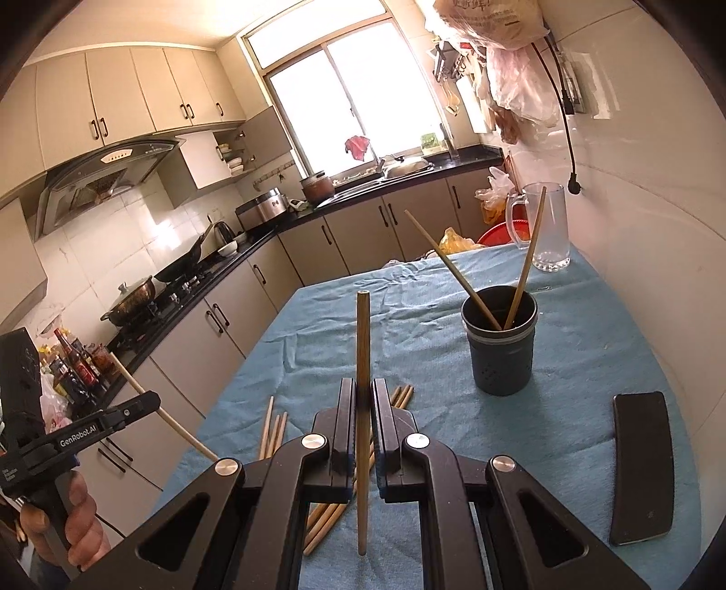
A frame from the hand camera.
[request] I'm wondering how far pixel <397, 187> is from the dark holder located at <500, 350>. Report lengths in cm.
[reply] Close to 134.7 centimetres.
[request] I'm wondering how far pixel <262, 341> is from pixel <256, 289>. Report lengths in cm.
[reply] Close to 96.3 centimetres.
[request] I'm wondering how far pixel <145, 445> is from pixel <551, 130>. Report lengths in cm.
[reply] Close to 166.0 centimetres.
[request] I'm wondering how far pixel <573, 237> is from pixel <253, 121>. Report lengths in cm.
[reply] Close to 227.1 centimetres.
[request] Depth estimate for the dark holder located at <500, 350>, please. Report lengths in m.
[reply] The depth is 0.242 metres.
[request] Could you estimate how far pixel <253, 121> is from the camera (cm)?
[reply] It's about 173.4 centimetres away.
